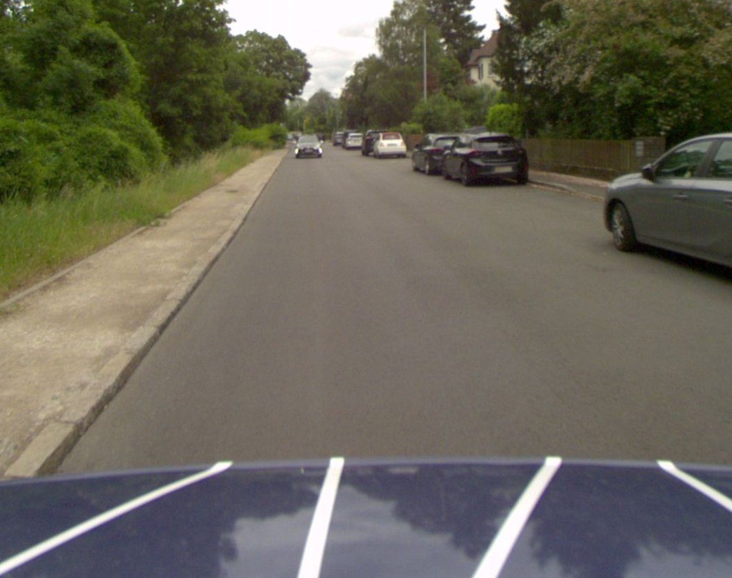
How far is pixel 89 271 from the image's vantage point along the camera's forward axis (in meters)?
7.57

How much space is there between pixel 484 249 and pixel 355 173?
16225 millimetres

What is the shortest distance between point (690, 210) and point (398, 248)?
3798 millimetres

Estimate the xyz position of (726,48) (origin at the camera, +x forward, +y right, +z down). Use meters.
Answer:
(12.88, 7.48, -4.95)

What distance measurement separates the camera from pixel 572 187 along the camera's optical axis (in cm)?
1520

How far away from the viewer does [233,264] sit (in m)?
8.52

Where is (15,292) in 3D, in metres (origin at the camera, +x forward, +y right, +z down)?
(6.52, -3.57, 0.03)

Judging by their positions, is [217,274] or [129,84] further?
[129,84]

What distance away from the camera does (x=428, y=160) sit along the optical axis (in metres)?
21.8

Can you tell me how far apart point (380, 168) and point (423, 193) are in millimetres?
10395

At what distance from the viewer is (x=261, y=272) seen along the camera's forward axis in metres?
8.02

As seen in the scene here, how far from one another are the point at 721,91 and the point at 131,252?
1307 centimetres

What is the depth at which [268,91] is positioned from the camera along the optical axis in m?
58.2

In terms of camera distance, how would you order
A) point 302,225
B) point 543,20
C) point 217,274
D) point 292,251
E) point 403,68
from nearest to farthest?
point 217,274 → point 292,251 → point 302,225 → point 543,20 → point 403,68

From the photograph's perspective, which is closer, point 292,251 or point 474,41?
point 292,251

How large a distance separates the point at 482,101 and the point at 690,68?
27.5 meters

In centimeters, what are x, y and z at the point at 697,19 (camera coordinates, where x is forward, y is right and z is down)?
(1396, 758, -608)

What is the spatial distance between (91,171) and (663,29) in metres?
14.5

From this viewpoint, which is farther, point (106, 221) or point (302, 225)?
point (302, 225)

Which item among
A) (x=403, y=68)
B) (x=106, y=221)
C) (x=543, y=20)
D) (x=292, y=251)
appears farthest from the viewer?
(x=403, y=68)

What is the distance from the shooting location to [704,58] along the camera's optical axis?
13838 mm

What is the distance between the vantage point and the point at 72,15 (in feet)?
59.4

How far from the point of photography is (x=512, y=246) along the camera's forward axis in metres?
8.86
